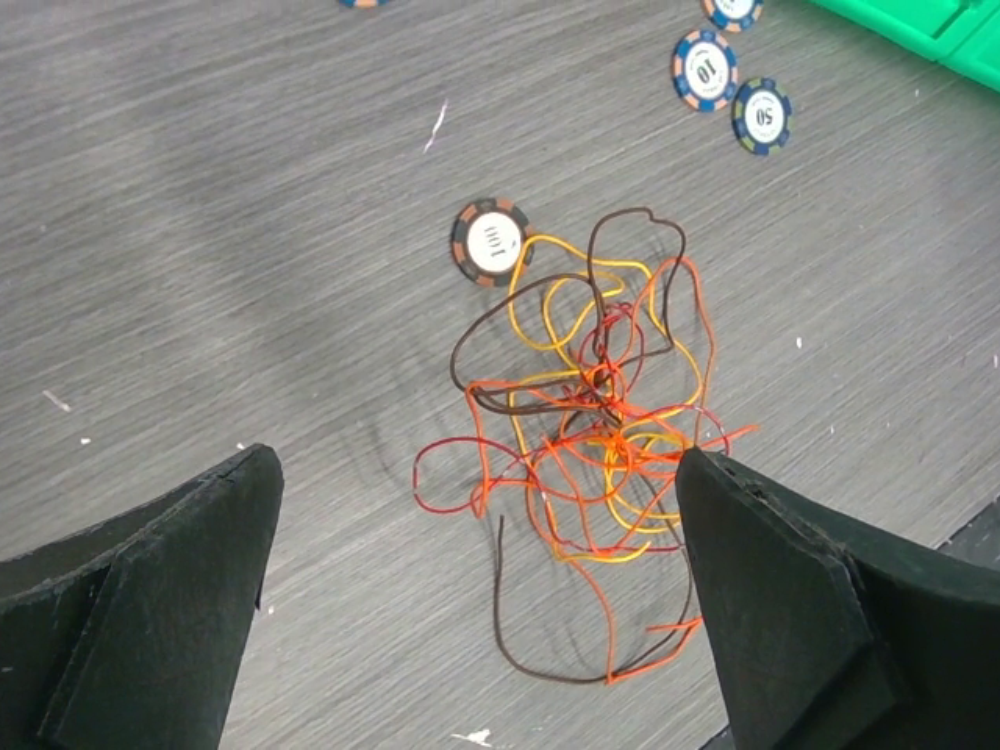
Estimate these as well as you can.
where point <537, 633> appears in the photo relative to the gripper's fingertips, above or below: below
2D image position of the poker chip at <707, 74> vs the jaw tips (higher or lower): higher
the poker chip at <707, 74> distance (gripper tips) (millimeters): 283
